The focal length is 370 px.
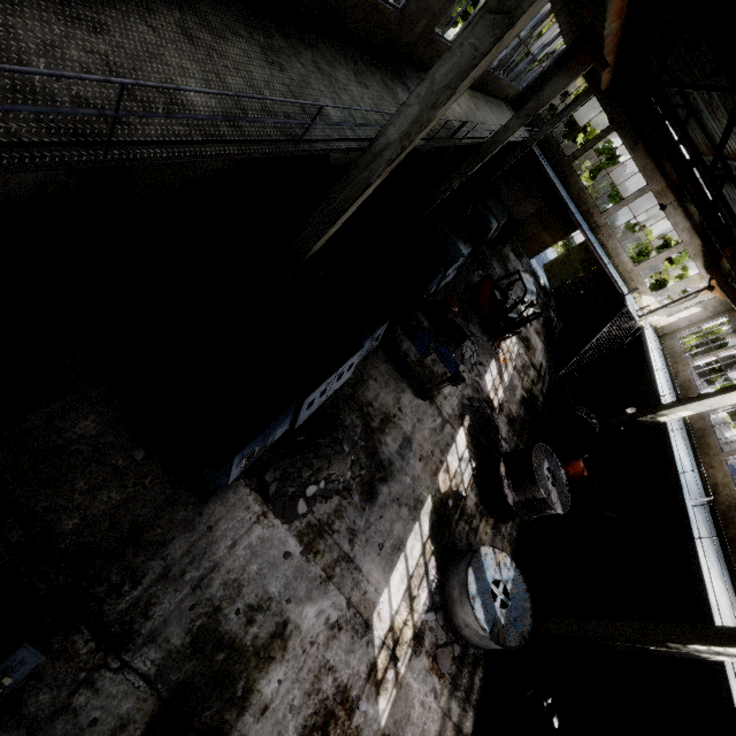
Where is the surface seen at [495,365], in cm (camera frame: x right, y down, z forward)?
(550, -12, 1592)

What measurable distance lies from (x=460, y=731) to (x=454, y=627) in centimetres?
182

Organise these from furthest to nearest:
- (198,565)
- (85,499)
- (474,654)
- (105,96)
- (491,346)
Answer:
(491,346), (474,654), (198,565), (85,499), (105,96)

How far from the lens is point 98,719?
450cm

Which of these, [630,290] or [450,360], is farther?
[630,290]

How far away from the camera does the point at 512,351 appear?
1781cm

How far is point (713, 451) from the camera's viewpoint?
15281mm

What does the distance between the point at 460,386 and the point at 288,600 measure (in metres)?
8.97

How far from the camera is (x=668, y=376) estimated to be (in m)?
20.7

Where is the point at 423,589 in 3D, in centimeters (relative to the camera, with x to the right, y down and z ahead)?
(130, 515, 856)

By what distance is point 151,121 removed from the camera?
3.51 metres

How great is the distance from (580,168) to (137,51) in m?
52.2

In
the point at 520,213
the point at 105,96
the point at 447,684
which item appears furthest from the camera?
the point at 520,213

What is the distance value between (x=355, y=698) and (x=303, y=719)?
110 centimetres

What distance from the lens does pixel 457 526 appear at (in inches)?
401

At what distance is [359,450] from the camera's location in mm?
8953

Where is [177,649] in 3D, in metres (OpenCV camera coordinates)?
(-2.72, 4.01, 5.25)

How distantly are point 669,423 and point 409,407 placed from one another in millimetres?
11959

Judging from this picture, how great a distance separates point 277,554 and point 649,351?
70.6 feet

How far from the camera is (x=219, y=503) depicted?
6.39 m

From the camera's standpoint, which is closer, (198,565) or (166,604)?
(166,604)

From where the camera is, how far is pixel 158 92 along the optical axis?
371cm

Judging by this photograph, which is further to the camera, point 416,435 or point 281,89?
point 416,435
